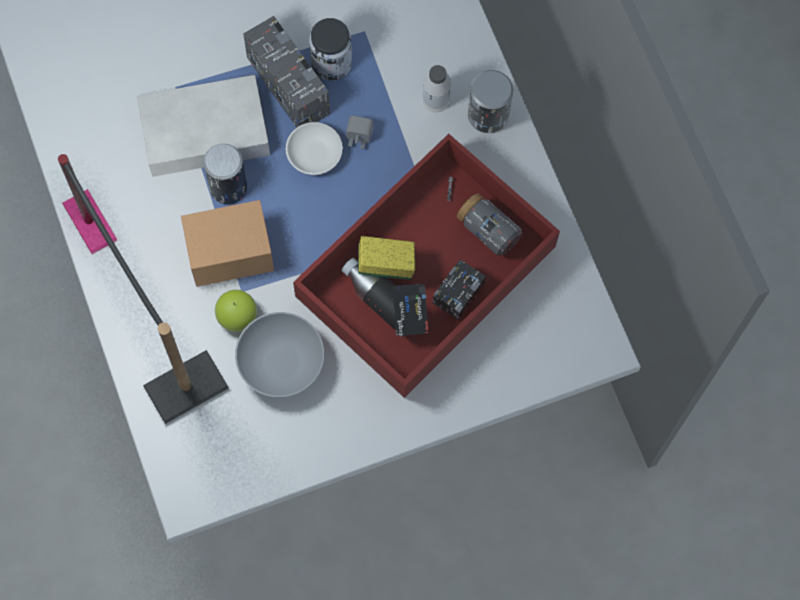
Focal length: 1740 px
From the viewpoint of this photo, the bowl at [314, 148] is 3.1 m away.
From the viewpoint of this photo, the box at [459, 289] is 2.9 m away.
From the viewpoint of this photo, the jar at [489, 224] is 3.0 m away.
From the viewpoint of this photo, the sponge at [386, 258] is 2.9 m away.
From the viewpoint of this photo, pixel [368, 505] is 3.8 m away.
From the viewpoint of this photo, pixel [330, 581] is 3.8 m away.
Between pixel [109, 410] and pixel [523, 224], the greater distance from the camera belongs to pixel [109, 410].
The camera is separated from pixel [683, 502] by 3.8 m.
